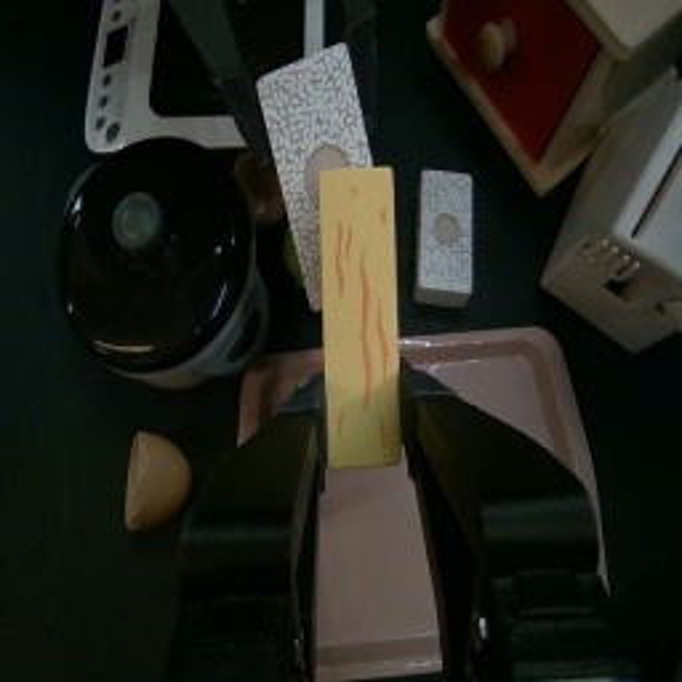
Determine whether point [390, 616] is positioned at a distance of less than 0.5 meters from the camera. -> Yes
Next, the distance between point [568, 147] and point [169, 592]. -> 32.9 centimeters
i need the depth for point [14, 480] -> 25.3 centimeters
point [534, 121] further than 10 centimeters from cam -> Yes
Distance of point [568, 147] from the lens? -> 28.0 centimeters
